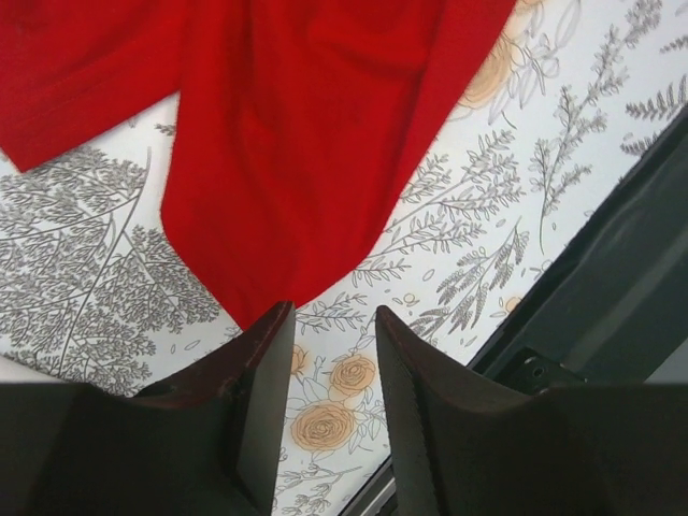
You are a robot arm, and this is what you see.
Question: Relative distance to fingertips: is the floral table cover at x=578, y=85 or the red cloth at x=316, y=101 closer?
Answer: red cloth

